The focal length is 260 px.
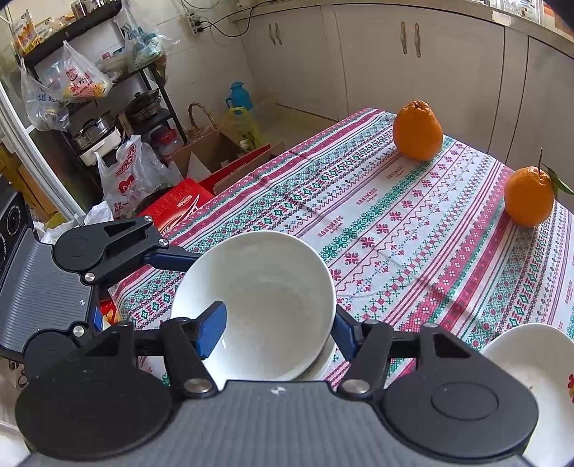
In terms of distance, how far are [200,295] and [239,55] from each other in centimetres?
188.7

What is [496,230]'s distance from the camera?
0.850 feet

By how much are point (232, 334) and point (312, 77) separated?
4.925 ft

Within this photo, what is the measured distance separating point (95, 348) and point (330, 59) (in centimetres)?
143.5

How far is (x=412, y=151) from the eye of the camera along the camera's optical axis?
0.346 m

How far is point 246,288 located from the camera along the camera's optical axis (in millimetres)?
176

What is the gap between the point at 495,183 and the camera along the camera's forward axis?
30.4 cm

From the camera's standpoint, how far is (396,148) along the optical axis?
1.288 feet

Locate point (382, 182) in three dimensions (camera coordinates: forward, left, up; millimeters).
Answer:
(349, -147, 90)

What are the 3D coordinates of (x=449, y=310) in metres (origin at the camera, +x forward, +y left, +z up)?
(0.223, -0.172, -0.064)

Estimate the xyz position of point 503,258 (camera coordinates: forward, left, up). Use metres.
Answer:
(0.235, -0.271, -0.014)

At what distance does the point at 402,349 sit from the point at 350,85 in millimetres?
1361

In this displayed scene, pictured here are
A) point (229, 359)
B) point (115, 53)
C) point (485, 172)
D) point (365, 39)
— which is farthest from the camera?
point (115, 53)

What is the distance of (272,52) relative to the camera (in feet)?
4.401

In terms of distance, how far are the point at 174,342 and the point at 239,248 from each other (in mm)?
101

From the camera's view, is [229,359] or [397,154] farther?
[397,154]

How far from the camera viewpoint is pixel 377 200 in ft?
1.083

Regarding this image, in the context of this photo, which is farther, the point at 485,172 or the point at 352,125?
the point at 352,125

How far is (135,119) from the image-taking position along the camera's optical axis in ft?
4.020

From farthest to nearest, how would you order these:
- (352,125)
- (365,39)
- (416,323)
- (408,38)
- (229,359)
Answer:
(365,39), (408,38), (352,125), (416,323), (229,359)

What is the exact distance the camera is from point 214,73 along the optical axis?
1474mm

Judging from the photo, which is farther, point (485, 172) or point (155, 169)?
point (155, 169)

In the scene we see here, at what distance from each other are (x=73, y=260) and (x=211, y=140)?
3.385 ft
